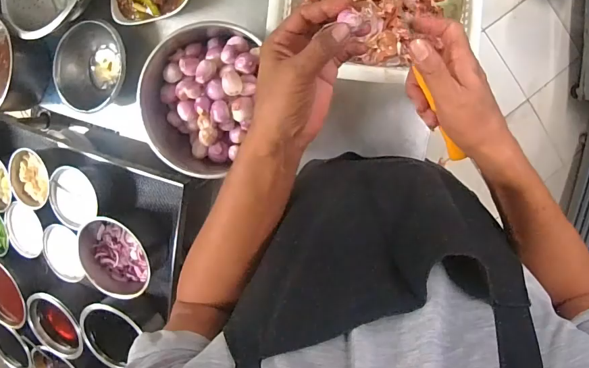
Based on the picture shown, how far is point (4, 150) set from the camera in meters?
0.809

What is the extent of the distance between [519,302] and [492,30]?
1341 mm

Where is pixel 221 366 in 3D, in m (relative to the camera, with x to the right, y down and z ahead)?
(-0.050, 0.130, 0.267)

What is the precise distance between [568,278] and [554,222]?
2.69 inches

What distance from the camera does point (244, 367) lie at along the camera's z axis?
0.832 feet

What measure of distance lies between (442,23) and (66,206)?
714mm

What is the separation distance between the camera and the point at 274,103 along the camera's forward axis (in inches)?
14.35

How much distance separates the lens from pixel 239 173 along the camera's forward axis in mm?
397

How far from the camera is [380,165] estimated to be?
441 millimetres

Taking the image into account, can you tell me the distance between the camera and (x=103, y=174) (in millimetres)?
781

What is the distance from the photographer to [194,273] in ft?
1.441

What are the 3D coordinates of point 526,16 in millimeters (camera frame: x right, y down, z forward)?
(875, -587, 1283)

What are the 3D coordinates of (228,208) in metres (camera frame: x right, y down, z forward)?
(-0.065, 0.026, 0.412)

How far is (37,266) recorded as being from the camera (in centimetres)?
82.1

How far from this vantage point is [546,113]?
132.4cm

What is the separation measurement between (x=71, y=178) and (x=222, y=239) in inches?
17.83
